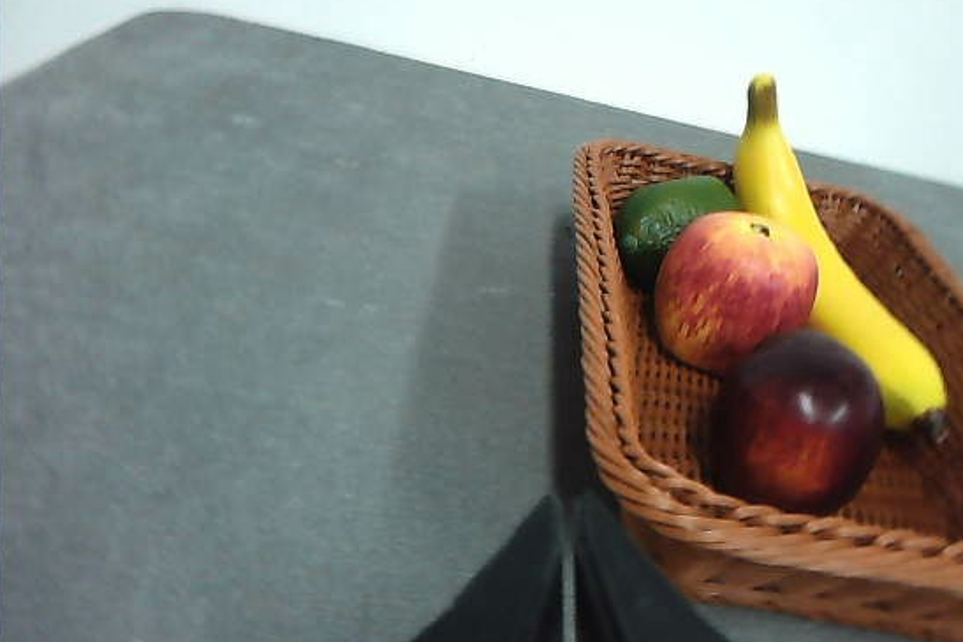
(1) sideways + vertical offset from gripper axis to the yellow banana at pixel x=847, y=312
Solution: 12.7 cm right / 5.2 cm down
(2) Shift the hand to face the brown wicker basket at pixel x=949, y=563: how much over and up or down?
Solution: 10.6 cm right / 7.0 cm down
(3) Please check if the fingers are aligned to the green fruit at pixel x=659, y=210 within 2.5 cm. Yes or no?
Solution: no
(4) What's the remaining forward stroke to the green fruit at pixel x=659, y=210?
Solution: 28.8 cm
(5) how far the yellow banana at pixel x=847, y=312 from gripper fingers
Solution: 28.0 cm
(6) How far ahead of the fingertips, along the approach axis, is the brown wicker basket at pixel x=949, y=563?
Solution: 8.3 cm
